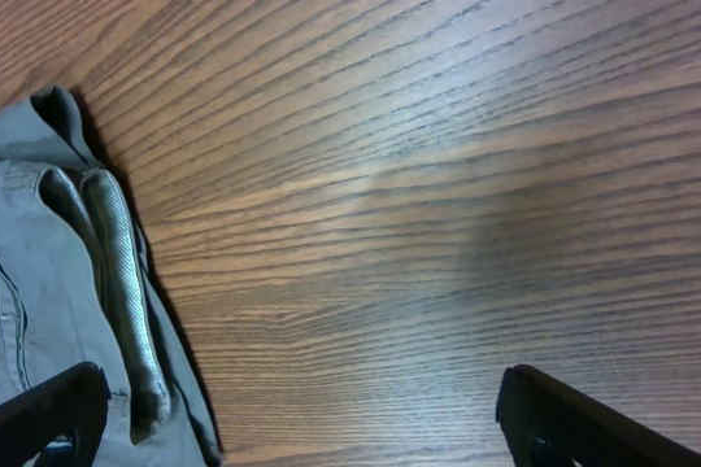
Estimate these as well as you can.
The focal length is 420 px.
the grey cloth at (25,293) lateral position vs fingertips: left by 0.204 m
approach-axis distance from fingertips to the grey cloth: 0.186 m
